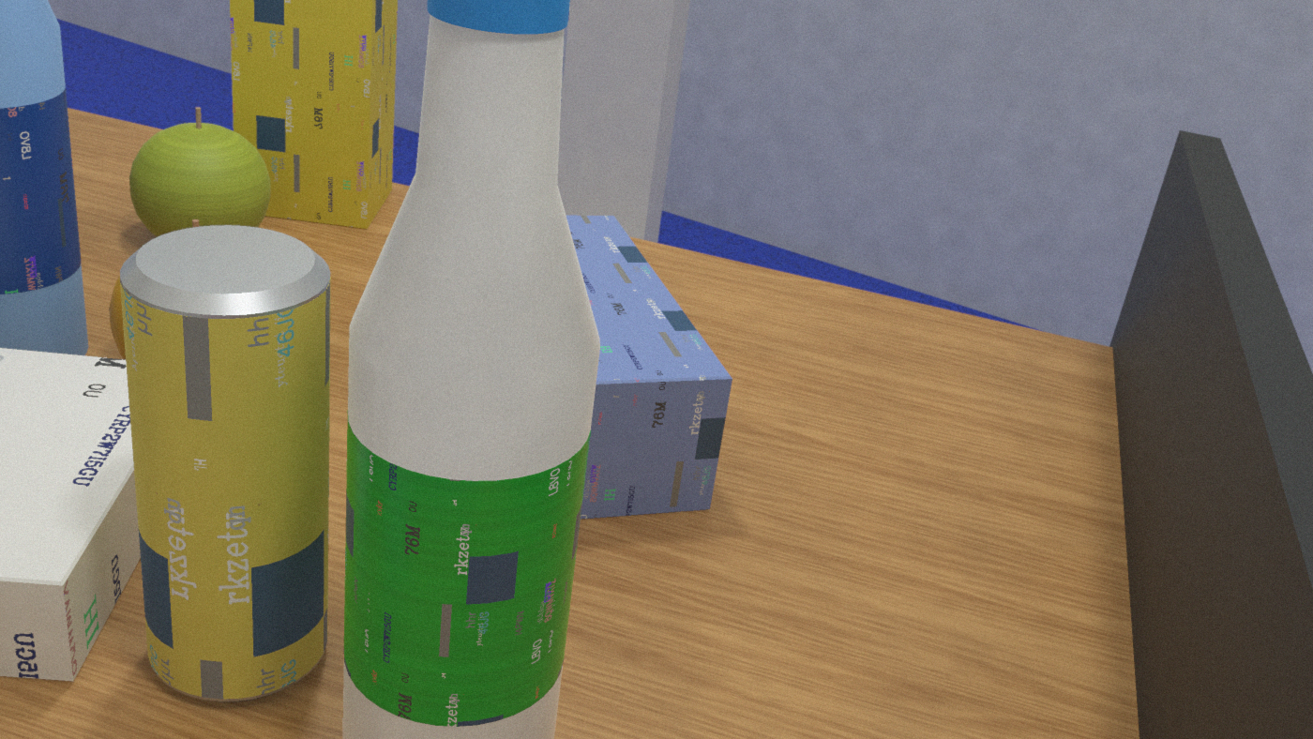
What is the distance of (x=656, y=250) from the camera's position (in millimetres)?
734

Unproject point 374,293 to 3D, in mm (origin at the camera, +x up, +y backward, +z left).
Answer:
(17, -291, 64)

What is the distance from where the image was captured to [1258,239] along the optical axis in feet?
1.67

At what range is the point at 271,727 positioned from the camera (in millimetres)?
373

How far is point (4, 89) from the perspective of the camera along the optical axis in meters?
0.47

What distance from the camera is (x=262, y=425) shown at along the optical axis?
336 mm

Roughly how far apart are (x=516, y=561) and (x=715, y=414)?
0.18 meters

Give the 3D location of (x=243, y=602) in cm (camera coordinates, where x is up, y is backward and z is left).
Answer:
(-6.6, -36.0, 11.6)

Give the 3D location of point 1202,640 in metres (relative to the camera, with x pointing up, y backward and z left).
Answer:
(-0.078, -0.370, -0.158)

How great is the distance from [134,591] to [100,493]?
38 millimetres

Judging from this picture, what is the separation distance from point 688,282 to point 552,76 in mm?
428

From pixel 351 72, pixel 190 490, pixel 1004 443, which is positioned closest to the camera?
pixel 190 490

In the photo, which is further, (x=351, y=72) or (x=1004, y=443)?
(x=351, y=72)

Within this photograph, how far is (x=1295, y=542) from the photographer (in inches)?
12.19

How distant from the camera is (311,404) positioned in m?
0.35

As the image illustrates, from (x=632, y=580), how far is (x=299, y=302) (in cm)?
17.9

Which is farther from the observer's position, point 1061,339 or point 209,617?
point 1061,339

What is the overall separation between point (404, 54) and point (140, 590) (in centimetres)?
343.6

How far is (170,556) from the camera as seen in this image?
13.90 inches

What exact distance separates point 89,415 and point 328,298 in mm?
148

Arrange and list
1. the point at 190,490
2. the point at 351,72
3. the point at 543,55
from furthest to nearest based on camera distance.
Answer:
the point at 351,72 > the point at 190,490 > the point at 543,55

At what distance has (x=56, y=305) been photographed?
1.709 ft

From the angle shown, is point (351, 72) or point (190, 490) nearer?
point (190, 490)
